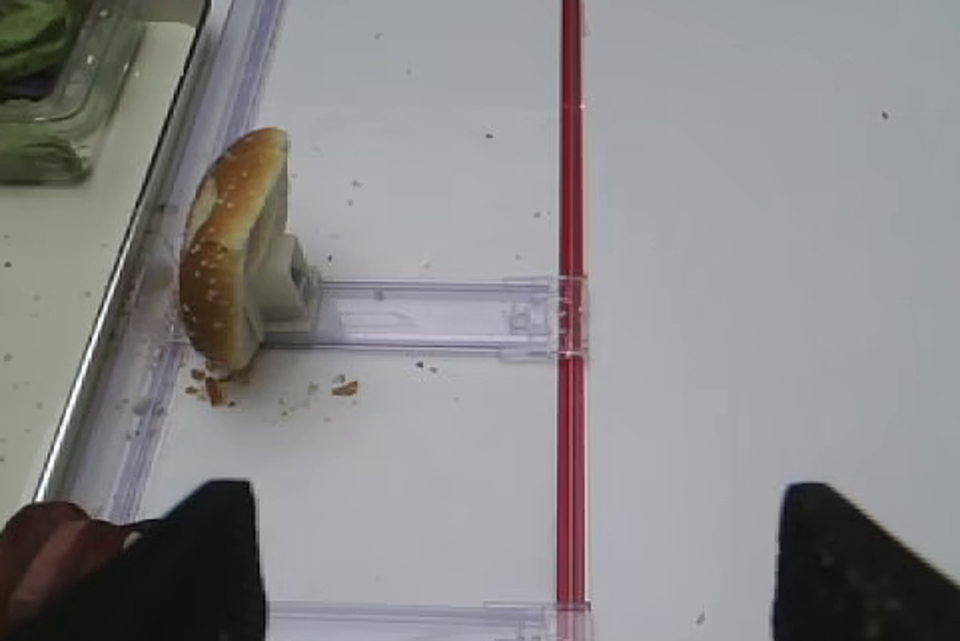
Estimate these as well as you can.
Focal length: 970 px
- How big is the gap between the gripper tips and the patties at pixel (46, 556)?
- 224 mm
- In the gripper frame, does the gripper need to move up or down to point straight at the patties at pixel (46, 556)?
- down
